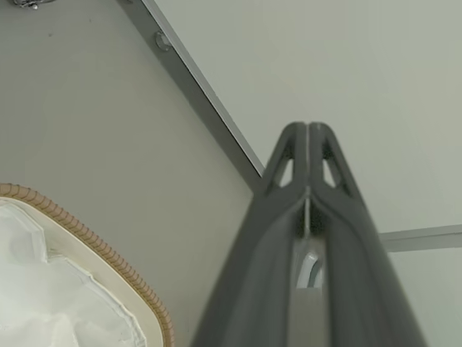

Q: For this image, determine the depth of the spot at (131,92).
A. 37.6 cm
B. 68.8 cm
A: B
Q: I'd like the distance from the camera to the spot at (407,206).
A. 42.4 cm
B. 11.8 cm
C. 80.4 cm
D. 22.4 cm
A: C
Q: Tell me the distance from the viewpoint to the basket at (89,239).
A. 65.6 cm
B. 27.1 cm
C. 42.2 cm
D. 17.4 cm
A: C
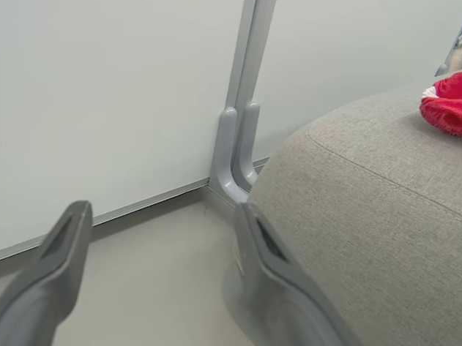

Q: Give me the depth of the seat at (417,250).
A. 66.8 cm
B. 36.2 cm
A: B
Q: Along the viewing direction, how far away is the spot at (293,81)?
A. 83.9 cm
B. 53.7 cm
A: A
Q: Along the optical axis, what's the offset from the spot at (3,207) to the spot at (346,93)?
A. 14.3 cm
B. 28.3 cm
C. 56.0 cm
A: C
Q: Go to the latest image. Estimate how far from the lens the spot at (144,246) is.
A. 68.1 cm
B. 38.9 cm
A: A
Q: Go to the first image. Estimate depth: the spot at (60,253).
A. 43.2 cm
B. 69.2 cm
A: A
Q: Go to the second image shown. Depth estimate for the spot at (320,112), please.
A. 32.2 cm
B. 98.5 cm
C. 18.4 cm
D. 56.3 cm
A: B
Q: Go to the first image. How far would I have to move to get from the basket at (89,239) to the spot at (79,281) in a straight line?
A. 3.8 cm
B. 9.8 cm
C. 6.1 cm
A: C
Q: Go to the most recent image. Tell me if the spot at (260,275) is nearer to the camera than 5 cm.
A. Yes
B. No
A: B
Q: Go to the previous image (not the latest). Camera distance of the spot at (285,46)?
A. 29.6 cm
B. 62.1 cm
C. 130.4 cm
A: B
